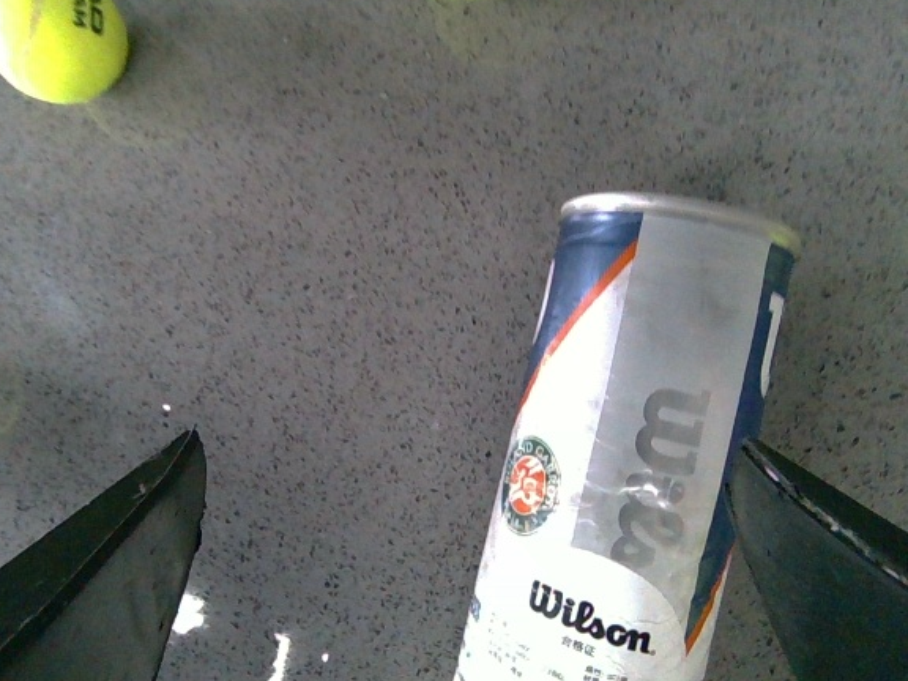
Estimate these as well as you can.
> Which one, up or down in the camera frame, makes the tool point straight at the can near column 604, row 563?
Down.
> Homework: in the wrist camera image, how far above or below the gripper axis is the tennis ball near column 51, row 32?
3.7 cm up.
> How far ahead of the fingertips, in the direction they point, is the tennis ball near column 51, row 32?
24.3 cm.
